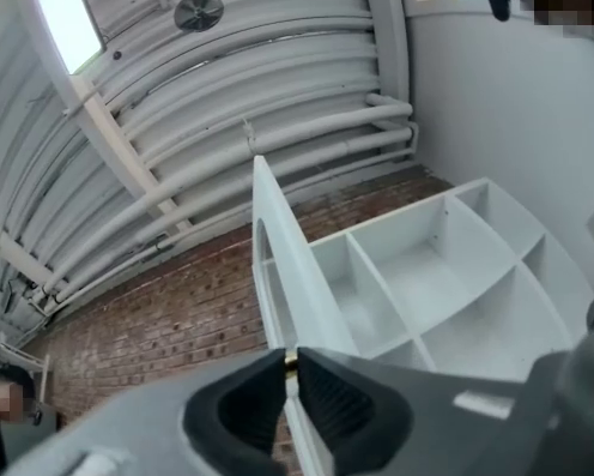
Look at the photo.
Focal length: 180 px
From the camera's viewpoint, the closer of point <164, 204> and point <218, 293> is point <218, 293>.
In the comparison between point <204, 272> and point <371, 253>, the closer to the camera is point <371, 253>.
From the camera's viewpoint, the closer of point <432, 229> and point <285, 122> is point <432, 229>.
